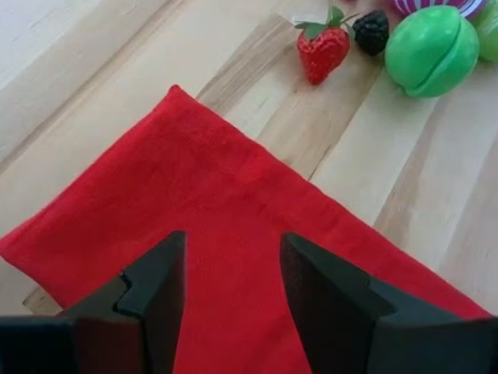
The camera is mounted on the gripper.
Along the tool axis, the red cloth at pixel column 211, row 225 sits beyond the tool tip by 7 cm.
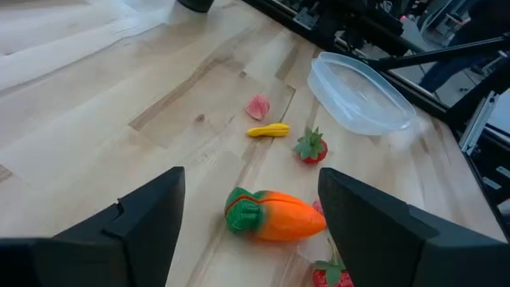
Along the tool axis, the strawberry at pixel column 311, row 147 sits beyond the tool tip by 21 cm.
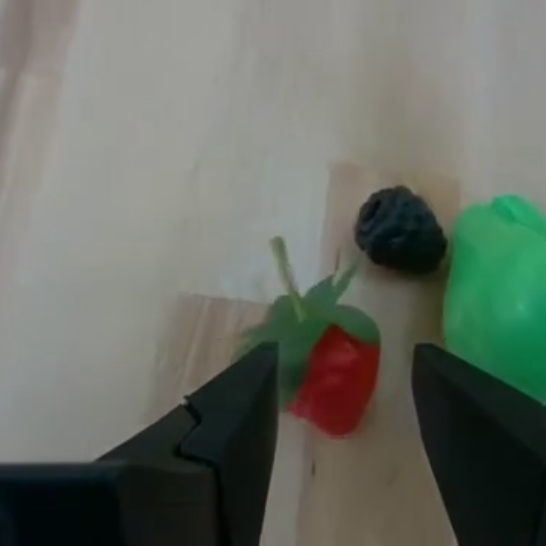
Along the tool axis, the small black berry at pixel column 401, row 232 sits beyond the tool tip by 5 cm.
